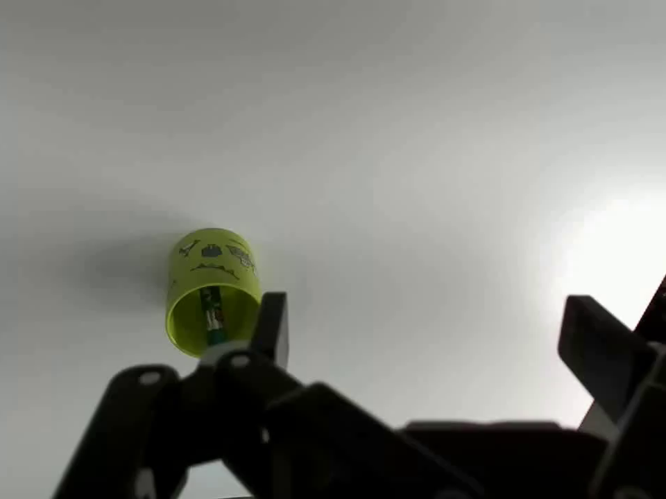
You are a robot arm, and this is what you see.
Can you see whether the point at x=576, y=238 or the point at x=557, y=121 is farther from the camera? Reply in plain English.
The point at x=576, y=238 is more distant.
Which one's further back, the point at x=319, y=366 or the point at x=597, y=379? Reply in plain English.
The point at x=319, y=366.
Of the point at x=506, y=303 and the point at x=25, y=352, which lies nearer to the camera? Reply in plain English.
The nearer one is the point at x=25, y=352.
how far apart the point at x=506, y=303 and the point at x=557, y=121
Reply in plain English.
The distance is about 9.3 in.
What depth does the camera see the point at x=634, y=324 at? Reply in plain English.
Around 28.8 in.
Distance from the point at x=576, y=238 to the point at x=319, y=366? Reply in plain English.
Somewhere around 13.6 in.
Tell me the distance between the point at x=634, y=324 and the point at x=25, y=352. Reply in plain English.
It's about 30.5 in.
